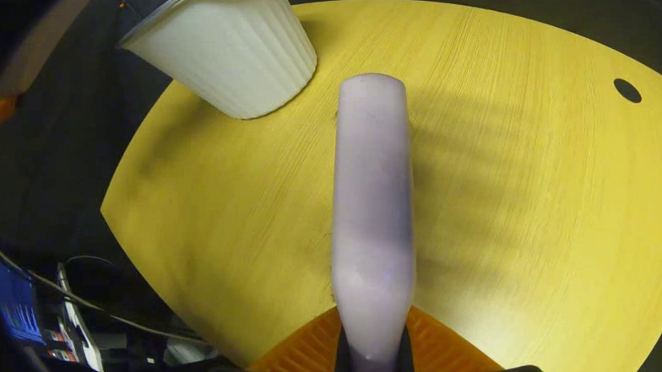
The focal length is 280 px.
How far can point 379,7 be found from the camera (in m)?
0.299

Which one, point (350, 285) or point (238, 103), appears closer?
point (350, 285)

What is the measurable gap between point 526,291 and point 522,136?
0.507 ft

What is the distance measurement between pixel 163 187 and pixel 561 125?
0.481 metres

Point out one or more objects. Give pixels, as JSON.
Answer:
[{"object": "broom", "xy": [373, 181]}, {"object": "white garbage bin", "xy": [227, 55]}]

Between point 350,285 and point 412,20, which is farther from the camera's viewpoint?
point 412,20

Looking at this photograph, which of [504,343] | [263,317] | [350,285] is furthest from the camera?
[263,317]

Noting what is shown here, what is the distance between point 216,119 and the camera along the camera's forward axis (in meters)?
0.320

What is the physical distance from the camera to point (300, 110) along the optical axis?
10.80 inches

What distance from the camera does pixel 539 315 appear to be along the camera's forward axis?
0.473 ft

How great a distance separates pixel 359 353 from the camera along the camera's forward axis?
82mm

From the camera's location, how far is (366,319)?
81 mm

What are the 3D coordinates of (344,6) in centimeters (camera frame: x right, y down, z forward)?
(0.8, -30.7, 31.9)

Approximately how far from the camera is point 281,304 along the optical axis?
227 millimetres

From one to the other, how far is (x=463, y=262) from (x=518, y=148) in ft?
0.408

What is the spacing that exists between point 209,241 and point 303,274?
12.3 cm

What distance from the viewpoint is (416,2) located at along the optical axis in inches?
11.10

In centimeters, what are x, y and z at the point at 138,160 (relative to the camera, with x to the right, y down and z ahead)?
(-33.3, -5.6, 37.5)
